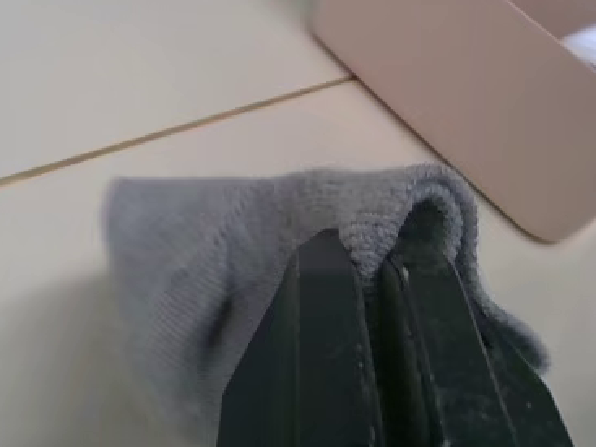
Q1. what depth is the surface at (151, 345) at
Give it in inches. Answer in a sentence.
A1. I'd say 4.8 inches.

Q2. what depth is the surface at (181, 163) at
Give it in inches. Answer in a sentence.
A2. I'd say 11.1 inches.

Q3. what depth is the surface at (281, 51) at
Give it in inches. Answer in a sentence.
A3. I'd say 15.2 inches.

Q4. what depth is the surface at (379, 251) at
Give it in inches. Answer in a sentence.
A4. I'd say 3.2 inches.

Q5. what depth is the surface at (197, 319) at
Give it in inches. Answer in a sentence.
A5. I'd say 4.4 inches.

